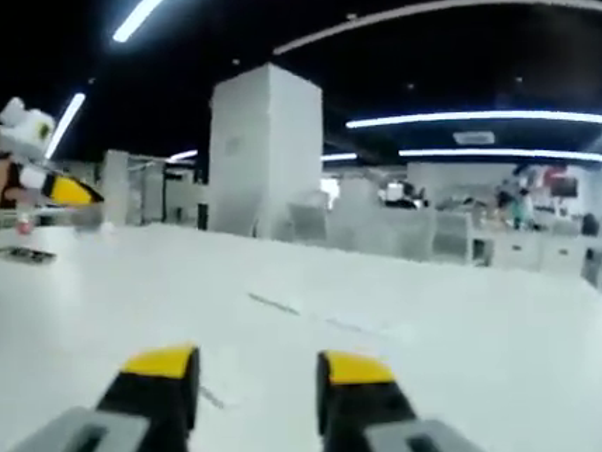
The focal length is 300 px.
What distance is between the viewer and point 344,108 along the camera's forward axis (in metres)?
4.169

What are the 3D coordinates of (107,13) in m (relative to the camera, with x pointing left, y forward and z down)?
(1.645, 1.696, -1.933)

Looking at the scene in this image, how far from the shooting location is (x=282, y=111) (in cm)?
283.7

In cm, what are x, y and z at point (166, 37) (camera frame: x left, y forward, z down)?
(126.7, 226.8, -189.3)

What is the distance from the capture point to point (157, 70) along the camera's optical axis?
2828 millimetres

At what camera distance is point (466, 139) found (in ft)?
14.326

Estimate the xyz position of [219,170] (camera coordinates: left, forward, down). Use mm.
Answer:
(888, 3124, -612)

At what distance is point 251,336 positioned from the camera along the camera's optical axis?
0.345 meters

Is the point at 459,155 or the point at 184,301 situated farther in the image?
the point at 459,155

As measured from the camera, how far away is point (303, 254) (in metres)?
0.919

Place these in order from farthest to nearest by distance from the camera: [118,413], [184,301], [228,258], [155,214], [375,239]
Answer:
[155,214] → [375,239] → [228,258] → [184,301] → [118,413]

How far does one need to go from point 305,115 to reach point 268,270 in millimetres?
2733

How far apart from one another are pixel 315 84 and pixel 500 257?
2705 mm

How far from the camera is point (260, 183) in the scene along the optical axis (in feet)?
9.098

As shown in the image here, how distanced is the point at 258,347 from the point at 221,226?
289.8cm

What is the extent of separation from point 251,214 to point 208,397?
2.669 m

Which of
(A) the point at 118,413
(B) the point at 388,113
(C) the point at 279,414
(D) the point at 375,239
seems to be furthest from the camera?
(B) the point at 388,113

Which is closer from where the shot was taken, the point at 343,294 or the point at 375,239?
the point at 343,294

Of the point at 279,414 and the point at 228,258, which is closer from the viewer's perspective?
the point at 279,414

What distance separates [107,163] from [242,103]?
11.015 feet

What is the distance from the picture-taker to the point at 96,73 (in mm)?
2561

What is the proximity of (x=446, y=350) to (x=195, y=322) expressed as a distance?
12.88 inches

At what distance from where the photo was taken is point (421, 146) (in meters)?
4.920
